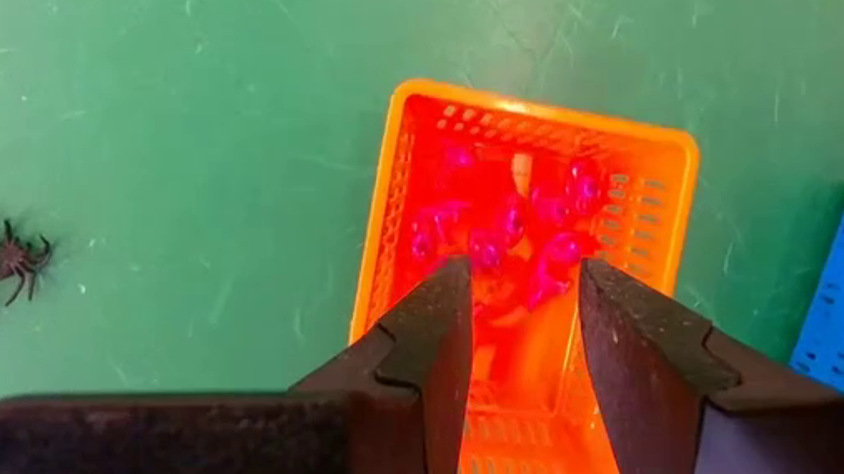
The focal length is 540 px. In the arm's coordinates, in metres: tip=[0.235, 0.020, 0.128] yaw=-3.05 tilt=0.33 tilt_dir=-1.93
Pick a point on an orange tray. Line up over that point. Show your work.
Orange tray: pixel (392, 182)
Spot straight below the gripper: (460, 214)
Gap right in the picture ≈ -0.029 m
Gap up in the picture ≈ 0.017 m
Picture right, in the arm's axes = (cos(yaw), sin(yaw)) = (cos(-3.05), sin(-3.05)) = (-0.996, -0.091)
Picture up, in the arm's axes = (-sin(yaw), cos(yaw)) = (0.091, -0.996)
Move = gap right × picture right + gap up × picture up = -0.029 × (-0.996, -0.091) + 0.017 × (0.091, -0.996) = (0.030, -0.014) m
New position = tip + move = (0.235, 0.020) + (0.030, -0.014) = (0.265, 0.006) m
Distance to move = √(0.030² + (-0.014)²) = 0.033 m
Lined up to begin with (within 0.02 m)? 0.033 ≥ 0.02, so no
